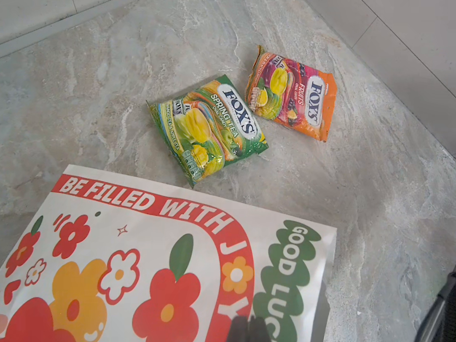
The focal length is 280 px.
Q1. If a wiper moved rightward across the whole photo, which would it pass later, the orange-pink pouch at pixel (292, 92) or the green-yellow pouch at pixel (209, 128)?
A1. the orange-pink pouch

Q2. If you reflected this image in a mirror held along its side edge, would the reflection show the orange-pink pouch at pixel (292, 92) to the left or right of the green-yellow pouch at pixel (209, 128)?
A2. left

